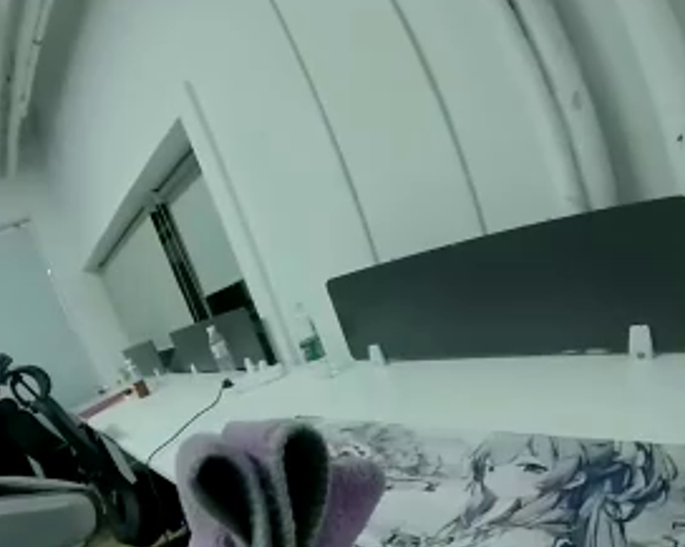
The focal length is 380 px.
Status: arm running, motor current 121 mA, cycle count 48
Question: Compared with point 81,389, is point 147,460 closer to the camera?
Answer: yes

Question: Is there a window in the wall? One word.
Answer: Yes

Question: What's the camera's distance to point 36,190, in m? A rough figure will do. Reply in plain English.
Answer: 2.70 meters.

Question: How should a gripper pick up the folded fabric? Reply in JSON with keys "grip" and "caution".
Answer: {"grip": "pinch several folded layers together from above", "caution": "lift slowly so the folds don't come undone"}

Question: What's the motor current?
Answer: 121 mA

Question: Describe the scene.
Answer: A tilted view shows a long white desk along a pale wall, with dark divider panels and clear plastic bottles on it. A purple folded cloth is in the foreground beside a surface printed with anime-style line art. A chair is partly visible at the lower left.

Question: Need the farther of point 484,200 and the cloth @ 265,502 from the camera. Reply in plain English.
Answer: Point 484,200, by depth.

